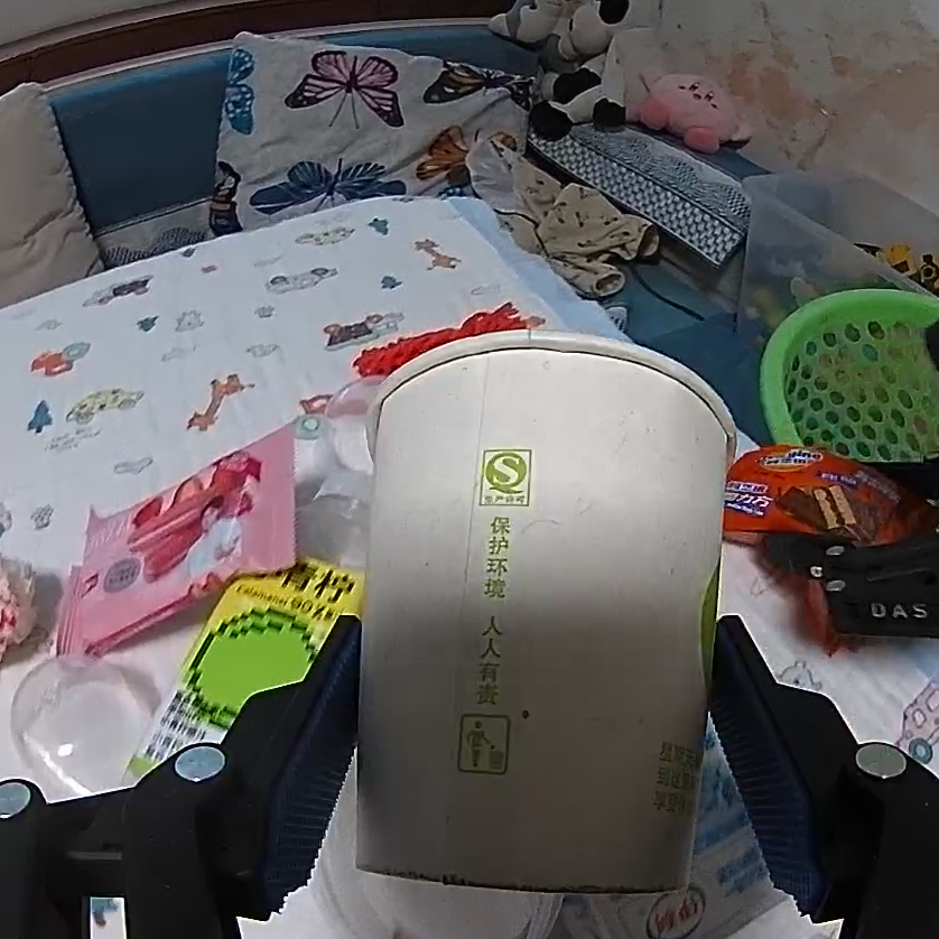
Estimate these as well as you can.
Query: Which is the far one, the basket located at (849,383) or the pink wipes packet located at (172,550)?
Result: basket
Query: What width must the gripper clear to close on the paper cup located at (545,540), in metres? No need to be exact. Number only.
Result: 0.05
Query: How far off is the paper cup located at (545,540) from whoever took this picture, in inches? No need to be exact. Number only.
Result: 4
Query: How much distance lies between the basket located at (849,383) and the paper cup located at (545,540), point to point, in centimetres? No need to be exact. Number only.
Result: 47
